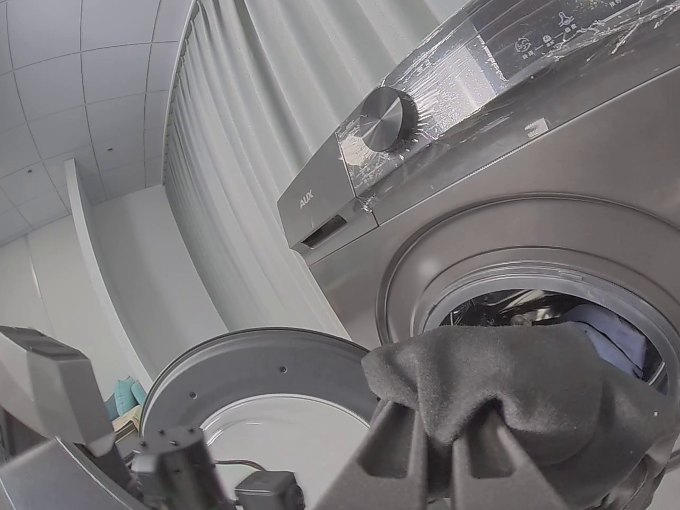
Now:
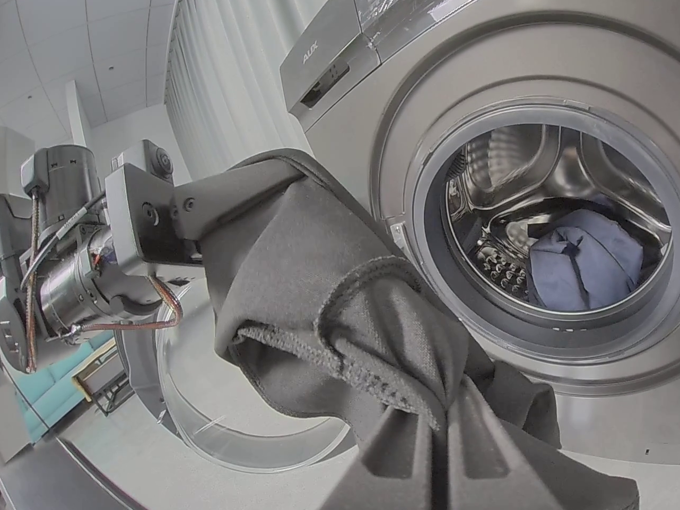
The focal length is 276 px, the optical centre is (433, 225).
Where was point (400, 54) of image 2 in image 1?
[395, 220]
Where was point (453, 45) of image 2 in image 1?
[446, 216]
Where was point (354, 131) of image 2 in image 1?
[357, 278]
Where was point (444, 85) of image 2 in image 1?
[441, 249]
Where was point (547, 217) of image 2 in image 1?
[551, 313]
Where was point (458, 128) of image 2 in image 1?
[459, 288]
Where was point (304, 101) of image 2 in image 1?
[305, 242]
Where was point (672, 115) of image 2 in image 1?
[660, 273]
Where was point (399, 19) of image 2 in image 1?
[392, 187]
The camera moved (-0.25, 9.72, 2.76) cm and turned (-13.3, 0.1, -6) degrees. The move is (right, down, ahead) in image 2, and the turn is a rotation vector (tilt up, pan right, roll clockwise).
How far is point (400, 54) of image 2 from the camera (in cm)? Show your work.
Same point in image 1: (395, 220)
Lens distortion: too large to triangulate
Depth ≈ 25.0 cm
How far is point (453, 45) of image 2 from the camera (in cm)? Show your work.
Same point in image 1: (446, 216)
Lens distortion: too large to triangulate
Depth ≈ 22.5 cm
